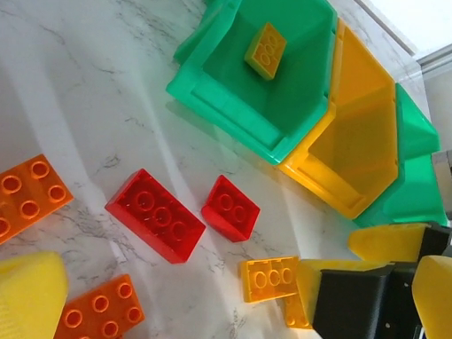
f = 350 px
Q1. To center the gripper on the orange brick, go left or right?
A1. left

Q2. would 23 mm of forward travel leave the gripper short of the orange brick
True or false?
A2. true

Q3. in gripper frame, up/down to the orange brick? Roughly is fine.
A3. down: 106 mm

